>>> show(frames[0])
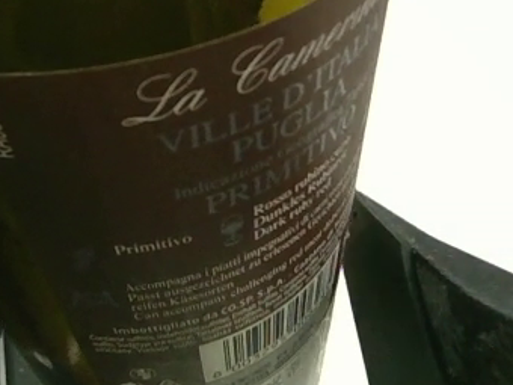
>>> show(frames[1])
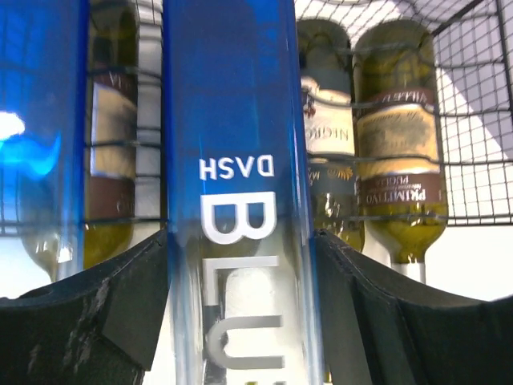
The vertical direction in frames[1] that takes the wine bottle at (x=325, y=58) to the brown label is down.
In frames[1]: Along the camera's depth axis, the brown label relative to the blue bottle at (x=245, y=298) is farther.
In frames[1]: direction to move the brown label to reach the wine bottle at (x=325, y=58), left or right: left
